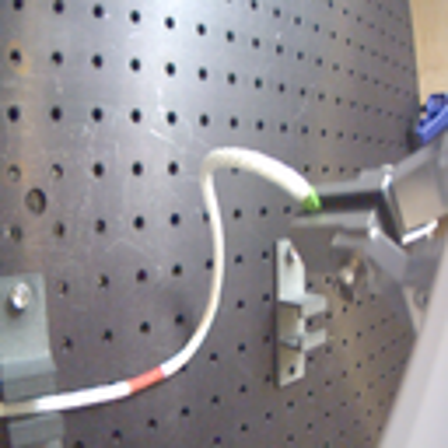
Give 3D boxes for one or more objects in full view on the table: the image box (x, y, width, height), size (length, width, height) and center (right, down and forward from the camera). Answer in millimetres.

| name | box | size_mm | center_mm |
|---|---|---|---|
| metal bracket | [276, 238, 50, 150] | [89, 29, 29] | [60, 55, 279] |

